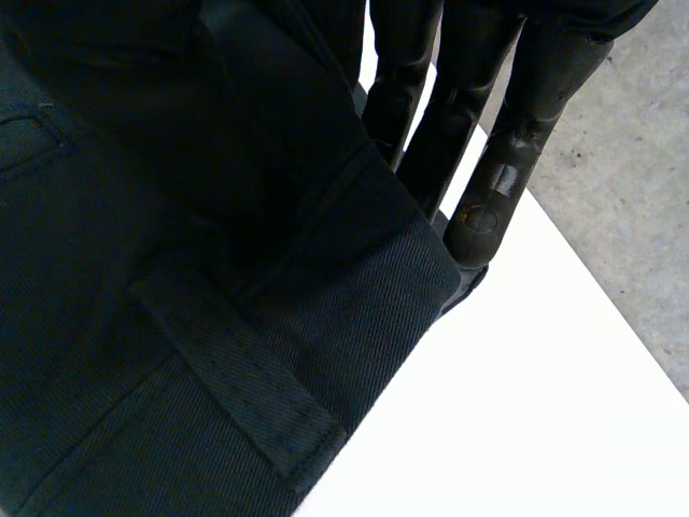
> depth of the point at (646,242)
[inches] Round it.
21 inches
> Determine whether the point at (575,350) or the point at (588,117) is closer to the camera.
the point at (575,350)
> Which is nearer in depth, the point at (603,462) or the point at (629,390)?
the point at (603,462)
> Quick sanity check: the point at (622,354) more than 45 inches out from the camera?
no
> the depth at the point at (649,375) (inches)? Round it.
20 inches
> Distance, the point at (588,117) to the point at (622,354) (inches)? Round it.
12 inches
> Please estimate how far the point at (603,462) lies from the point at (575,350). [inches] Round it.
4 inches
